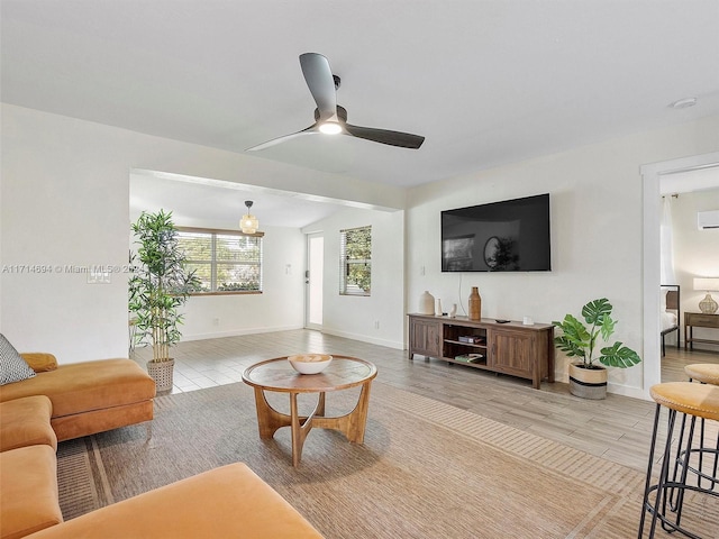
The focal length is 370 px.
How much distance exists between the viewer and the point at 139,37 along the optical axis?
2125mm

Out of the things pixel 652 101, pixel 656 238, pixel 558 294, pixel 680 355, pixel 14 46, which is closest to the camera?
pixel 14 46

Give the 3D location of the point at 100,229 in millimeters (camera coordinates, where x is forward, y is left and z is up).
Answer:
(3363, 2363, 364)

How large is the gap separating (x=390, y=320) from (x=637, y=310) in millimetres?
3380

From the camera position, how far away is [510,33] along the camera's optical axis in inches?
81.9

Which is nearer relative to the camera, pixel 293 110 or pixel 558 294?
pixel 293 110

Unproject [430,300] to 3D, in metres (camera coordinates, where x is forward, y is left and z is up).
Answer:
(5.12, -0.99, -0.43)

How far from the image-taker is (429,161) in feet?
14.6

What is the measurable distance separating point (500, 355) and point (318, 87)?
3.40 metres

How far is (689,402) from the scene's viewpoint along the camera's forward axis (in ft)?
4.79

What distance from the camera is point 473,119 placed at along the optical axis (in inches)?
129

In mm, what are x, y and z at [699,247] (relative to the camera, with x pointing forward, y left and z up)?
(5945, -5483, 353)

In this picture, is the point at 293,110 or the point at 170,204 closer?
the point at 293,110

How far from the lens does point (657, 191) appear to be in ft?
11.4

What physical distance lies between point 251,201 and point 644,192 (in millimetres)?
5181

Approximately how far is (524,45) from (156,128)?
313 centimetres

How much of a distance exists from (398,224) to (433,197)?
2.48 ft

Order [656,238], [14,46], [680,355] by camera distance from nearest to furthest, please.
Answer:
[14,46], [656,238], [680,355]

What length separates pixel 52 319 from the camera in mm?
3119

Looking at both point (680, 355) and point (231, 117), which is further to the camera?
point (680, 355)

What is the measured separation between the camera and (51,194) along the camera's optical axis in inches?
123

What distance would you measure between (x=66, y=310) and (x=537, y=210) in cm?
477

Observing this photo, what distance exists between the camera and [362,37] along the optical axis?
6.93 feet
